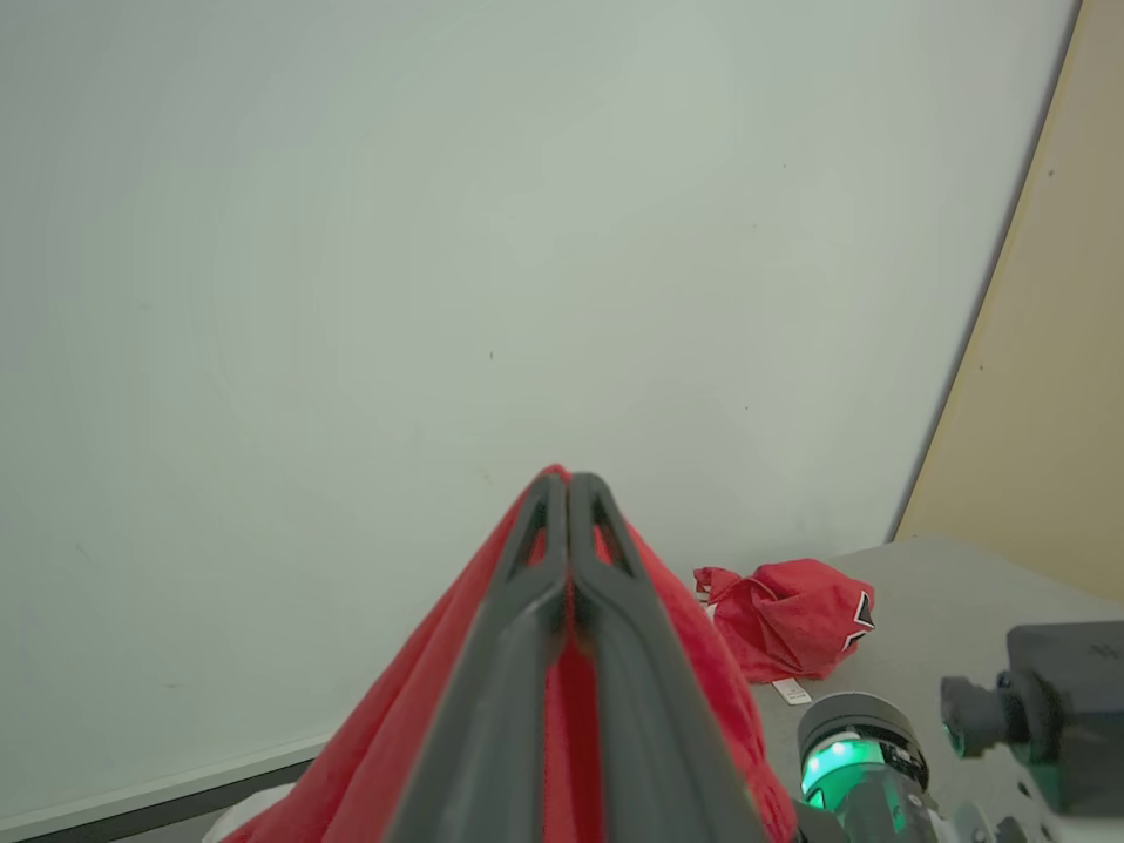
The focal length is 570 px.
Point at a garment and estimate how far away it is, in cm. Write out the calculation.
Position in the image: (786, 615)
Edges: (782, 562), (793, 679)
Apparent size = sqrt((793 - 782)**2 + (679 - 562)**2) = 118 px
Real size ~ 11.9 cm
Depth = focal length * real size / apparent size = 570 * 11.9 / 118 = 57.5 cm
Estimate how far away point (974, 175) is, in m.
1.23
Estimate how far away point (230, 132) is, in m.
0.51
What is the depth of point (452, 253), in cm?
65.5
